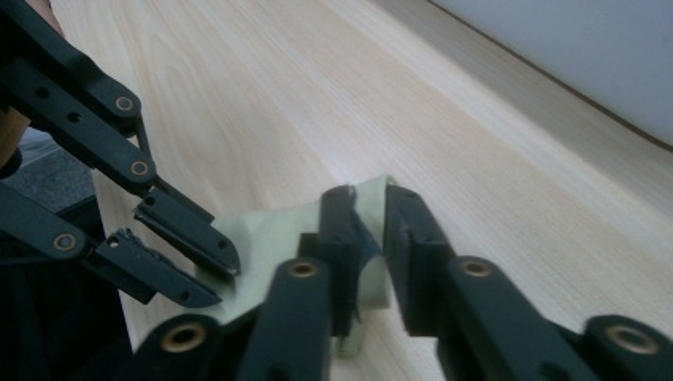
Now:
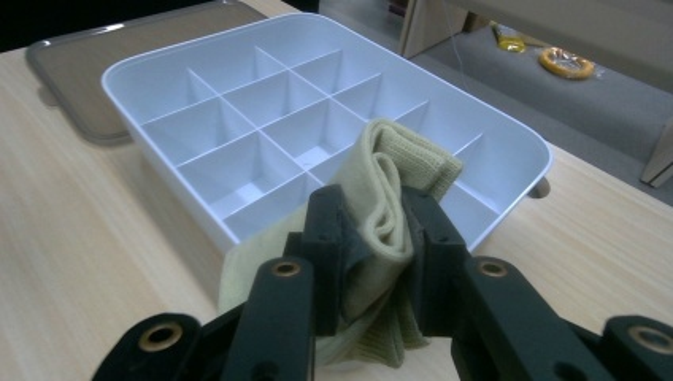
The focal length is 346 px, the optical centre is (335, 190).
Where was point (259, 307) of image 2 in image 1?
on the gripper
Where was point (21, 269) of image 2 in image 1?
[268, 53]
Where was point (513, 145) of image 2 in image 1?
out of view
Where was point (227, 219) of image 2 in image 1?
out of view
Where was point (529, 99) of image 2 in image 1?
out of view
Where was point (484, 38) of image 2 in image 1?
out of view
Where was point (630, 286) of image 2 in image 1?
out of view
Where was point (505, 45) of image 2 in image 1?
out of view
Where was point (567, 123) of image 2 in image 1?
out of view
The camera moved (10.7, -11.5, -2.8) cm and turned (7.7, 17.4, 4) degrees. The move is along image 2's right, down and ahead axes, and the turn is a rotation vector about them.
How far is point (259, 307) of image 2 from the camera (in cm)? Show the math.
In image 1: it moves with the camera, so can't triangulate
Depth by eye ~ 5.6 cm
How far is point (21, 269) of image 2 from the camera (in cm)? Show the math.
In image 1: (268, 53)
Lens distortion: small
Corrected for the turn = (268, 53) rotated by (-7.7, -17.4, -4) degrees = (145, 101)
Disparity in y = 101 - 269 = -168 px
Pixels from centre = 101 - 190 = -89 px
Depth = (focal length * move down - pixels from centre * move ahead) / disparity = (346 * (-11.5) - (-89) * (-2.8)) / (-168) = (-3979 - 249.2) / (-168) = -4228.2 / (-168) = 25.2 cm
